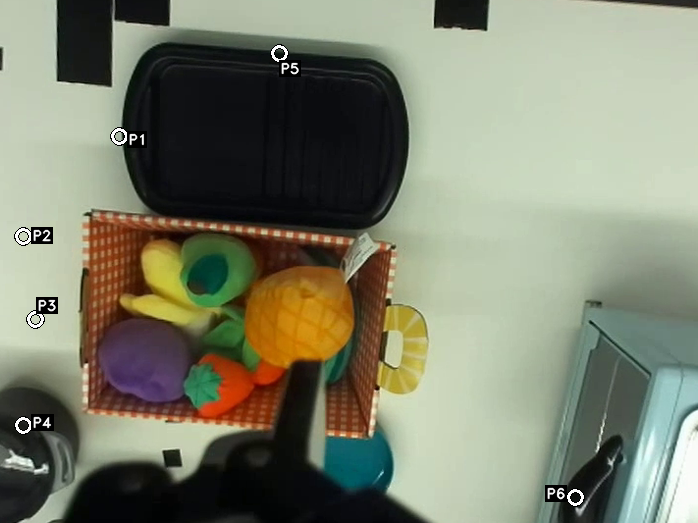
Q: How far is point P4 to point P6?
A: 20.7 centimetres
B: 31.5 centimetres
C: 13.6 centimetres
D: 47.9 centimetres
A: D
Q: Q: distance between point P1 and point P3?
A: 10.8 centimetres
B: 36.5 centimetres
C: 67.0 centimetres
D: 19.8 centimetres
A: D
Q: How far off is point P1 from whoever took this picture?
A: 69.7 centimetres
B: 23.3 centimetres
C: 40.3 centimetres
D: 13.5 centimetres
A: A
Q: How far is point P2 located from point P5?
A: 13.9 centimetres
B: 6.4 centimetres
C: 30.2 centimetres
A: C
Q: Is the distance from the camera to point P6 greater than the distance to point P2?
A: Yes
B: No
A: B
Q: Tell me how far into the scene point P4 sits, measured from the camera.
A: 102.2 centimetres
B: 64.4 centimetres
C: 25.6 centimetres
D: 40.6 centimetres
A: B
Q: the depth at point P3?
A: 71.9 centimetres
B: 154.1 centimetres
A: A
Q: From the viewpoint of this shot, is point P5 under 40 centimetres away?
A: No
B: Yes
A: A
